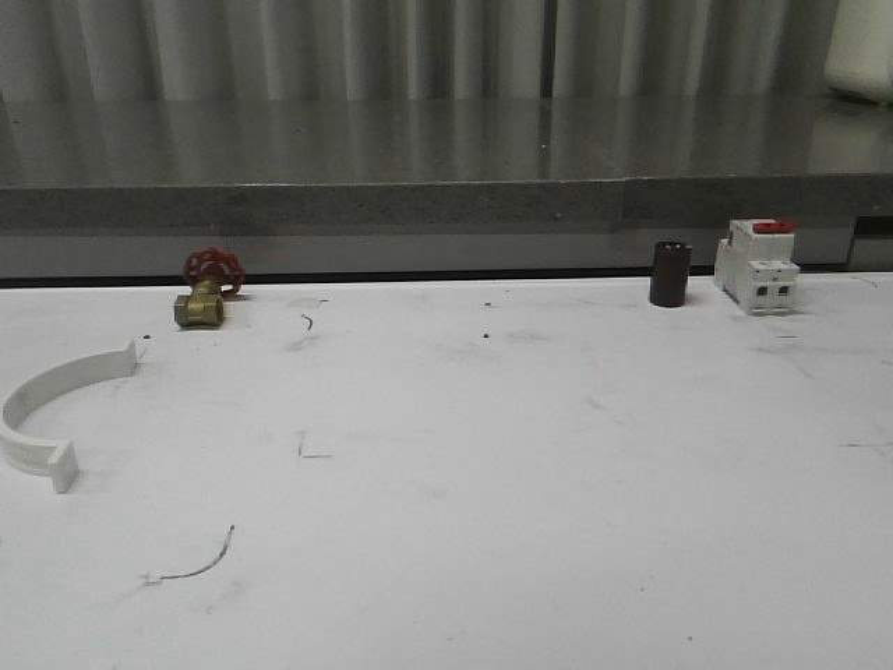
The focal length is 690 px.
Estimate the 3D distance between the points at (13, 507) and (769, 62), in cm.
128.4
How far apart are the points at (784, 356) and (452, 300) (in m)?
0.273
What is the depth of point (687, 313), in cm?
58.6
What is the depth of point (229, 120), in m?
1.264
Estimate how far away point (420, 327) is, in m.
0.569
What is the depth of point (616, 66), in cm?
122.5
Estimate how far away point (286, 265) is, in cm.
66.1
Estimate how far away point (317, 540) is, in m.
0.339
